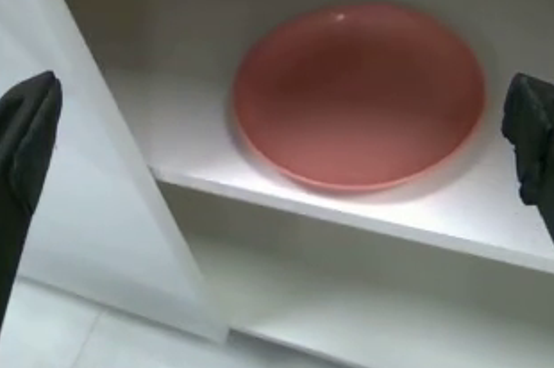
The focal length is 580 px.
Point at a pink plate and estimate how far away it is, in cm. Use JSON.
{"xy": [358, 90], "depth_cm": 38.2}
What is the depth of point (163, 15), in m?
0.49
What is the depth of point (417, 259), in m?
0.58
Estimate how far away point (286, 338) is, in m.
0.58
